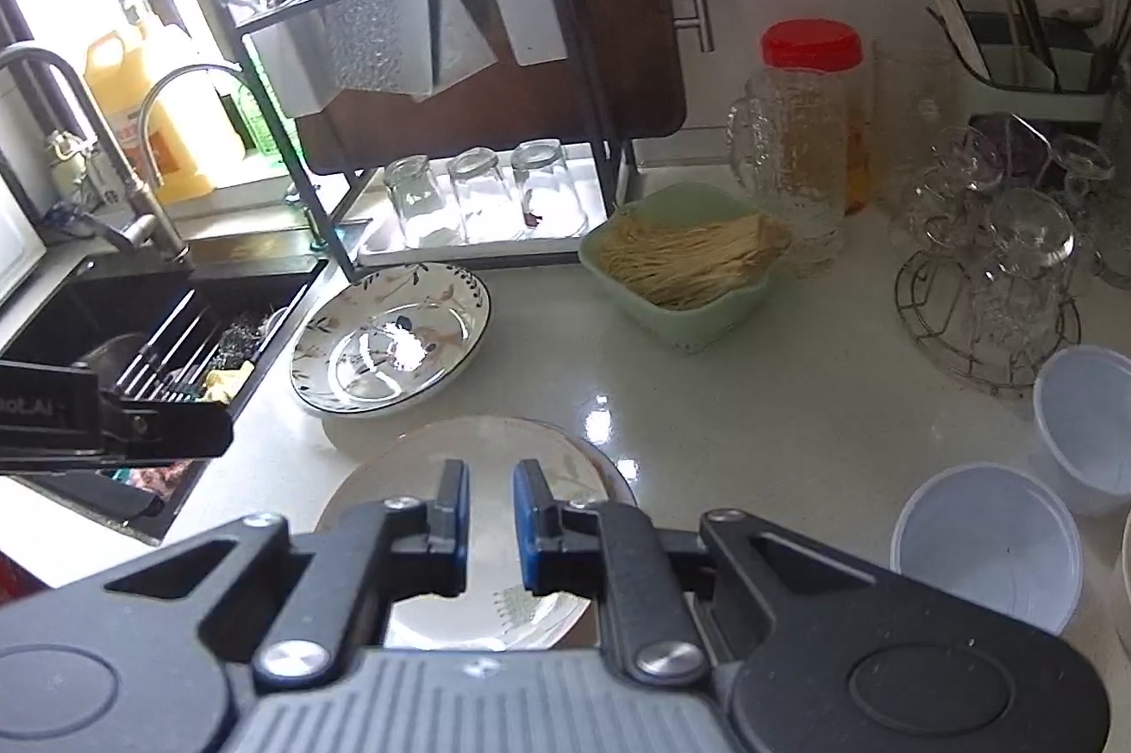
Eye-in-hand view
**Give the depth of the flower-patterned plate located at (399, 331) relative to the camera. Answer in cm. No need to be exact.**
Roughly 57 cm.

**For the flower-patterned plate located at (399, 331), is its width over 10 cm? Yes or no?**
yes

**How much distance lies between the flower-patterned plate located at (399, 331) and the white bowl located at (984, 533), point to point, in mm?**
483 mm

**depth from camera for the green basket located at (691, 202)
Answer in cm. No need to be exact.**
The camera is 50 cm from the green basket located at (691, 202).

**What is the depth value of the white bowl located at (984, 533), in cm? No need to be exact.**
Approximately 27 cm.

